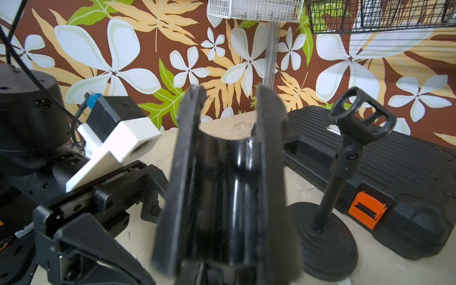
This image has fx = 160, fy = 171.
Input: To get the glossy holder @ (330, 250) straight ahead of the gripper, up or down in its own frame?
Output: down
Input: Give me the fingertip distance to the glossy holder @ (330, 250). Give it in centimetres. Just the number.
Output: 21.3
